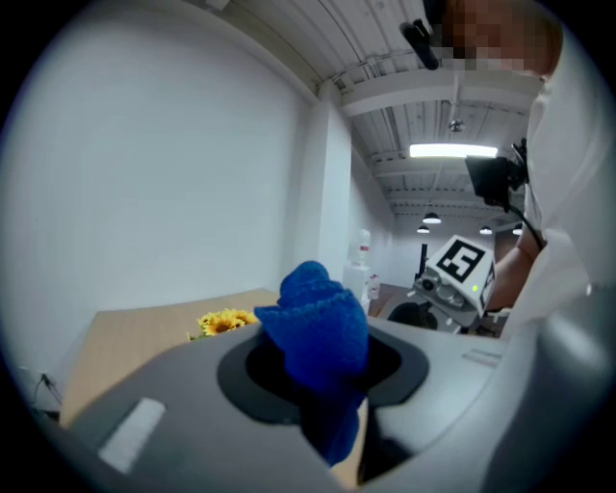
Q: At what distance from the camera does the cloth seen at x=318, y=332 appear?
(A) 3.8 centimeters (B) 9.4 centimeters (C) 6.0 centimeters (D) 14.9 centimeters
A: C
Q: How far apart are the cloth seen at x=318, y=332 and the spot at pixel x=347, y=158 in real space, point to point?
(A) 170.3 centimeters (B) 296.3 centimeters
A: A
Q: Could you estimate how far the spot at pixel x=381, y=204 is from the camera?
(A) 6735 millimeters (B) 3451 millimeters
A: B
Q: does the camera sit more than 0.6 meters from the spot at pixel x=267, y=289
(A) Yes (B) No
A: A
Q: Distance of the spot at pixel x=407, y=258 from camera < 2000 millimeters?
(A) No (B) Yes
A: A
